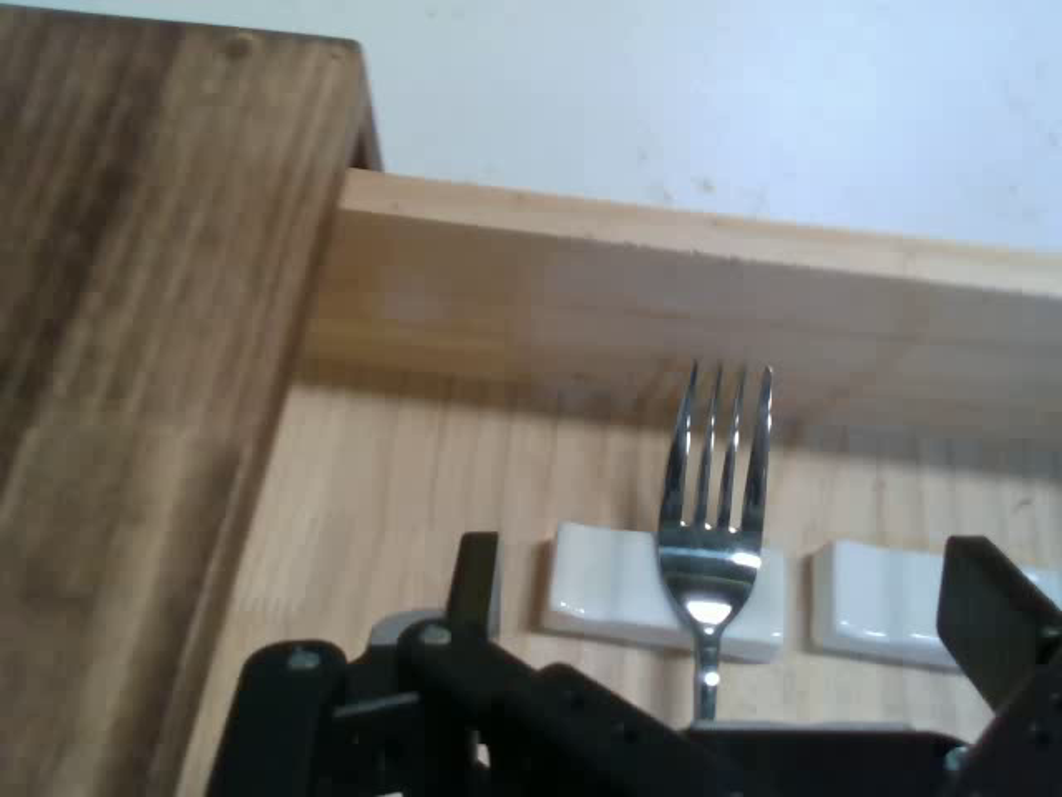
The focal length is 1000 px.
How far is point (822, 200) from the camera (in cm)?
43.6
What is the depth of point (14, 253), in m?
0.246
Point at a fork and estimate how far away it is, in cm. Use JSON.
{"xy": [709, 560], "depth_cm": 30.6}
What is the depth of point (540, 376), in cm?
35.1
